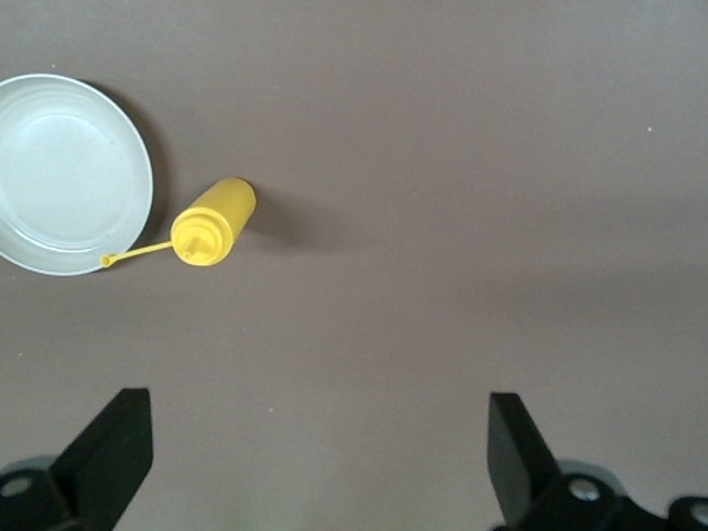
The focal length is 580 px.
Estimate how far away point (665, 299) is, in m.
0.590
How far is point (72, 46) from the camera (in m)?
0.553
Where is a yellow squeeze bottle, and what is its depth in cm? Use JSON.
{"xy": [213, 222], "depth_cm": 43.4}
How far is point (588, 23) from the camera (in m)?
0.537
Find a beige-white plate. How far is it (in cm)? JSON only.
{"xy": [51, 175], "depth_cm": 57.4}
